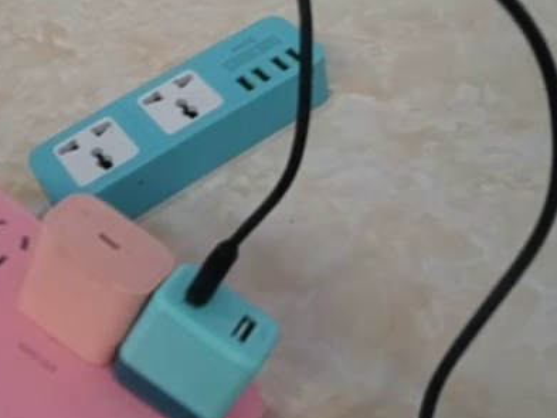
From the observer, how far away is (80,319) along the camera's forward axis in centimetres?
23.3

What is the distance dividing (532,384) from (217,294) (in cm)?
14.1

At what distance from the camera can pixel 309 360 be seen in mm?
300

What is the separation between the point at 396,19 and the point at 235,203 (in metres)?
0.163

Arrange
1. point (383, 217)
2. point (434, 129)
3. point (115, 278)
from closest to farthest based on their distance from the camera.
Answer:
point (115, 278), point (383, 217), point (434, 129)

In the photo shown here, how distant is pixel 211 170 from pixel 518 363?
0.575ft

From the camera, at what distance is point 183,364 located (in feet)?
0.744

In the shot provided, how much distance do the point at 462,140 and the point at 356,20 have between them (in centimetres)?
11.2

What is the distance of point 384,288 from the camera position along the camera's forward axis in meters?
0.319

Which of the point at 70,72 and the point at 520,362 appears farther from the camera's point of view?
the point at 70,72

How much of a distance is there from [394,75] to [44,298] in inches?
9.51

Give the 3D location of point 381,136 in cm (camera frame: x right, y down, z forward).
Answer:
(5.3, -3.7, 37.2)

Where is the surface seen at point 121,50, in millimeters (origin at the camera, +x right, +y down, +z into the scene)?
(-96, -99, 435)

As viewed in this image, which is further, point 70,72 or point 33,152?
point 70,72

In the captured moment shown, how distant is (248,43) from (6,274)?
0.189 meters

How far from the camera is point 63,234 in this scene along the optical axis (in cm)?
22.3

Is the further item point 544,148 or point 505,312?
point 544,148

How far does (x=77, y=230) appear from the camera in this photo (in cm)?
22.7

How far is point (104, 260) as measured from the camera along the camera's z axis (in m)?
0.225

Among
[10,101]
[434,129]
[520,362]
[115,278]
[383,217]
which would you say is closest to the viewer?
[115,278]

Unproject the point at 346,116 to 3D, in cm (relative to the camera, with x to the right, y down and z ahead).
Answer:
(3.6, -4.9, 38.3)

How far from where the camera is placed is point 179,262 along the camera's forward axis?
336 mm

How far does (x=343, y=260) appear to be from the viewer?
0.329 metres
